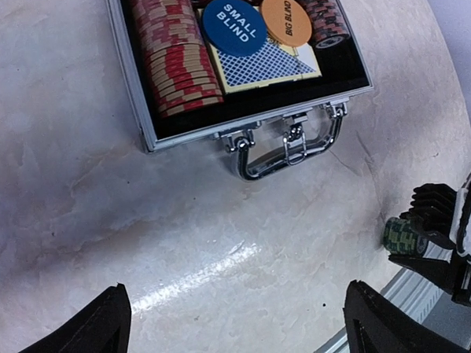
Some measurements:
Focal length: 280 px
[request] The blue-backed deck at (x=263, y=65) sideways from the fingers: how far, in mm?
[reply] Around 21 mm right.
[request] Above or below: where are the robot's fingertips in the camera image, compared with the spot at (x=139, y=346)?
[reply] The robot's fingertips appear above the spot at (x=139, y=346) in the camera image.
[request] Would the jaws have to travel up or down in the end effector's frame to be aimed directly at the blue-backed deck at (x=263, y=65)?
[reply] It's up in the gripper's frame.
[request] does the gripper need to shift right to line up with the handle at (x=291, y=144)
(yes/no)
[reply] yes
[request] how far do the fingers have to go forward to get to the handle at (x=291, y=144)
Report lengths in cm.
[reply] 12.4 cm along the approach axis.
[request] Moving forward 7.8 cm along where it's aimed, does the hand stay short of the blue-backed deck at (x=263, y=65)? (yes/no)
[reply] yes
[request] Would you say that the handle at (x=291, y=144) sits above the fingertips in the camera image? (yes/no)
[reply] Yes.
